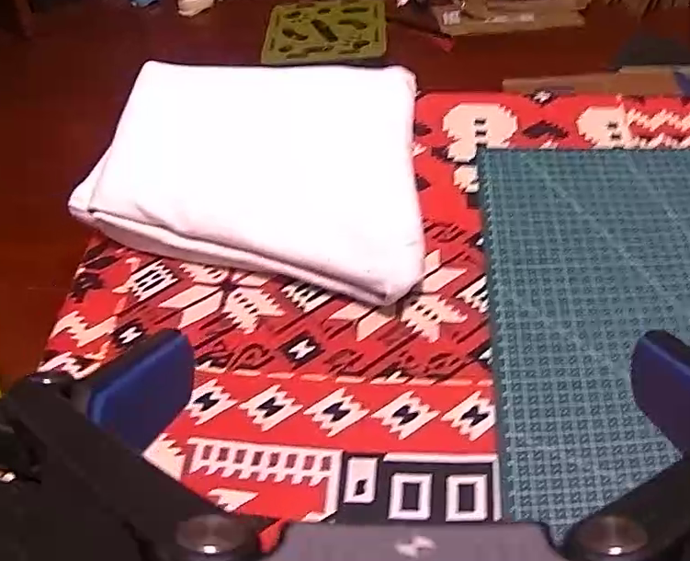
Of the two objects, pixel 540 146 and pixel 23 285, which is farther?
pixel 23 285

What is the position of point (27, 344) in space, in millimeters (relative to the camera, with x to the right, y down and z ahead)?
(-602, 136, 1197)

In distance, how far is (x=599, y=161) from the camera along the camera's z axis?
632 mm

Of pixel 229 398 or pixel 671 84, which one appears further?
pixel 671 84

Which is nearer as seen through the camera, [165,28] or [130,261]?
[130,261]

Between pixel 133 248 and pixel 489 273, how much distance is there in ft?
1.064

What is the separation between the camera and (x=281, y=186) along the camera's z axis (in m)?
0.587

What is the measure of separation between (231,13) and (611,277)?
5.510 feet

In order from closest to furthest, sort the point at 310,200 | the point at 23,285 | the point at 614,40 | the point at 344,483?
the point at 344,483 < the point at 310,200 < the point at 23,285 < the point at 614,40

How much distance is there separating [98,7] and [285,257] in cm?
190.8

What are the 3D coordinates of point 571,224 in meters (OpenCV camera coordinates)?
(0.200, -0.047, 0.584)

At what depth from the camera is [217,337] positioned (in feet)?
1.801

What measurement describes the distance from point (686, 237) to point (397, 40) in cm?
131.8

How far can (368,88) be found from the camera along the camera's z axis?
66.5 cm

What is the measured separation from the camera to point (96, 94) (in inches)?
67.48

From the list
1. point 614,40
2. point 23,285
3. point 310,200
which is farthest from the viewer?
point 614,40

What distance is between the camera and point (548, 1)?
1.743 metres

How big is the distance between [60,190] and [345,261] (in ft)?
3.754

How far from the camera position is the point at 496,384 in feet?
1.614

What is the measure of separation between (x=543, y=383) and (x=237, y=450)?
22.7cm

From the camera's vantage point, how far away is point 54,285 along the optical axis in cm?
128.6

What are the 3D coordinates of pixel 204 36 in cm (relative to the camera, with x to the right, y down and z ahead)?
(-41.4, -68.2, 183.9)

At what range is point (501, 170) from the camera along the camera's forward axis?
0.639 m
